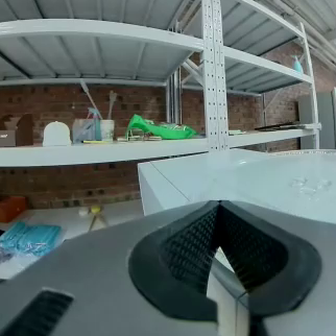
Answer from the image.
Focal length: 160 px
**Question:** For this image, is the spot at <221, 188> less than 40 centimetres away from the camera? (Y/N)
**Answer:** Y

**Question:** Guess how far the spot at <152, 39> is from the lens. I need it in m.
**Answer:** approximately 0.459 metres

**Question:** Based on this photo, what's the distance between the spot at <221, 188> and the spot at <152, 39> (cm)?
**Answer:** approximately 57.0 centimetres

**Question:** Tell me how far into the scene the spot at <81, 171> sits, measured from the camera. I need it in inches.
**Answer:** approximately 45.0 inches

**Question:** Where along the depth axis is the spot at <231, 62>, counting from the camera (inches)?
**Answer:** approximately 26.6 inches

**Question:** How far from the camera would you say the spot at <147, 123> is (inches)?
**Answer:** approximately 24.2 inches

